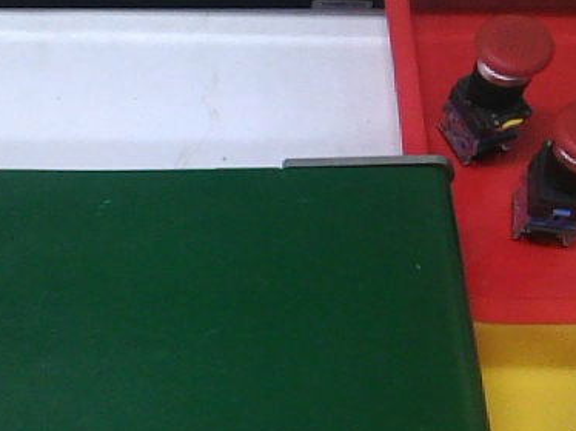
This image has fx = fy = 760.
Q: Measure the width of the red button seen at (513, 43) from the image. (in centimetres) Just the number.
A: 3.6
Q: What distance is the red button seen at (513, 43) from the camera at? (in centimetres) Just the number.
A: 37.4
